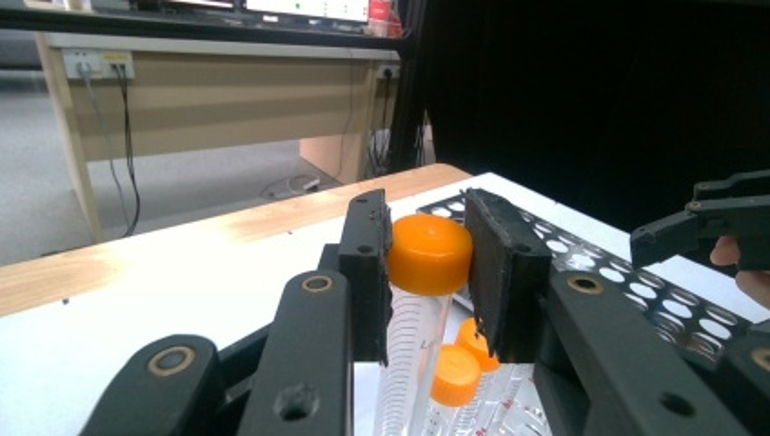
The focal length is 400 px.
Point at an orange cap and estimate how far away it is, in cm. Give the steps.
Position in the image: (458, 369)
Edges: (451, 406), (463, 347)
Size in pixels = √((463 - 451)² + (406 - 347)²) = 60 px
Physical size ≈ 2.2 cm
Depth = focal length × physical size / size in pixels = 400 × 2.2 / 60 = 14.7 cm
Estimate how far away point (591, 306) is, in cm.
6.4
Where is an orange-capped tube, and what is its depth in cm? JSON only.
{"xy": [429, 255], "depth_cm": 9.4}
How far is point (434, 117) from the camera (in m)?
1.599
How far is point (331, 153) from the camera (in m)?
2.134
